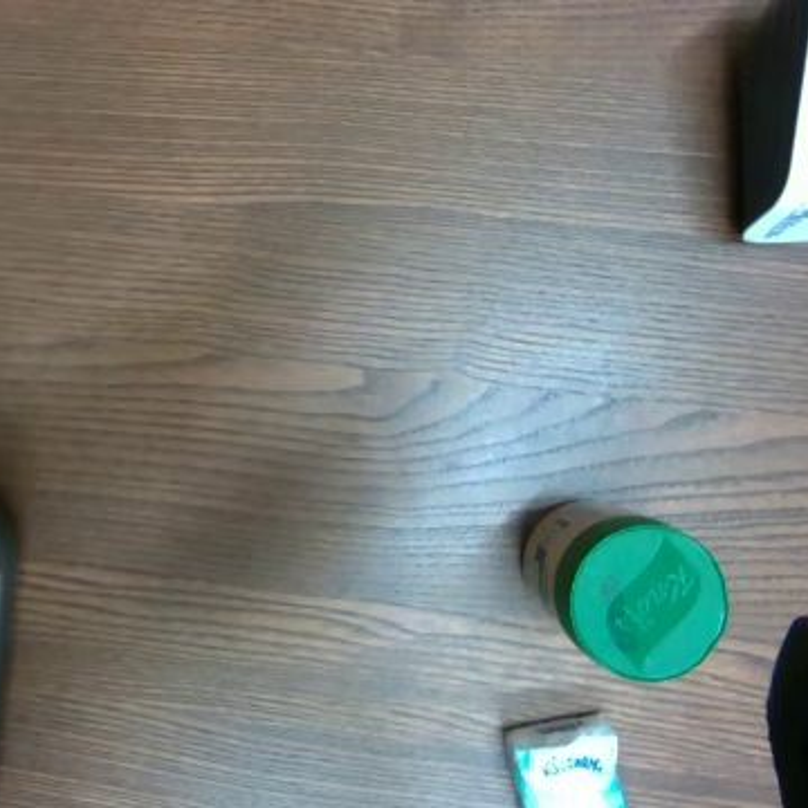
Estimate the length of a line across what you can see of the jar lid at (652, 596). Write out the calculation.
Actual span: about 6.3 cm
Opposite edges: (606, 667), (691, 540)
Span in pixels = sqrt((691 - 606)^2 + (667 - 540)^2) = 153 px
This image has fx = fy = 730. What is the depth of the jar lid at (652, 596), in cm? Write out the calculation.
Distance = focal length * actual span / span in pixels = 730 * 6.3 / 153 = 30.1 cm
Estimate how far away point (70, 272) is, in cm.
39.5
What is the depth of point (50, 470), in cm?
39.3
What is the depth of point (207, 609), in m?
0.389
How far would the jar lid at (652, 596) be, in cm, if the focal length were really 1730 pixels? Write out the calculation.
Distance = focal length * actual span / span in pixels = 1730 * 6.3 / 153 = 71.2 cm
